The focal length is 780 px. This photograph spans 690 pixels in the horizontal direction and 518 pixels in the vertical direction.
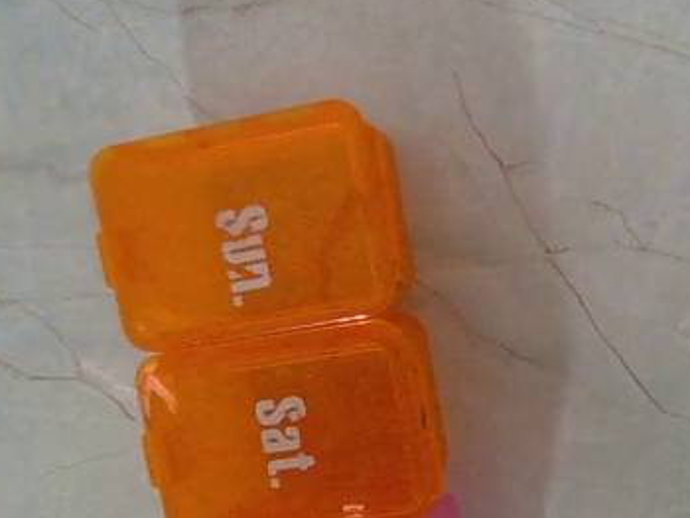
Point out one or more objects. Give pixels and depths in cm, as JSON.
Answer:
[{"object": "containers", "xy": [280, 422], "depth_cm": 10.6}]

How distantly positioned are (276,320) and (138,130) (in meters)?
0.046

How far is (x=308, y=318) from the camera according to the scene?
0.343 ft

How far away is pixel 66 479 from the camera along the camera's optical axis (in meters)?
0.140

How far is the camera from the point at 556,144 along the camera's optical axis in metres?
0.116

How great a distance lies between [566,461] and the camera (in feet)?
0.391

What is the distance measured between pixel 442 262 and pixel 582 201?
0.024 m

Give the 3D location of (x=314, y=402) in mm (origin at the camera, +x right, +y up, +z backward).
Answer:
(-4, -19, -104)

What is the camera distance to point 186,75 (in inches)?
5.10

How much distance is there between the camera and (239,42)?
0.127 meters

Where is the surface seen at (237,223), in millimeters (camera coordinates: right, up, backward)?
(-14, 5, -105)

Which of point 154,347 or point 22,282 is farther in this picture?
point 22,282

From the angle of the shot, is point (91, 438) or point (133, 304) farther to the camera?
point (91, 438)

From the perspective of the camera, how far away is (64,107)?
13.5cm

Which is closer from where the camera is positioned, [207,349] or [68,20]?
[207,349]

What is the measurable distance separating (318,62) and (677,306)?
0.221ft

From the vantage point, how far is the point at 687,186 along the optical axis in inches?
4.40
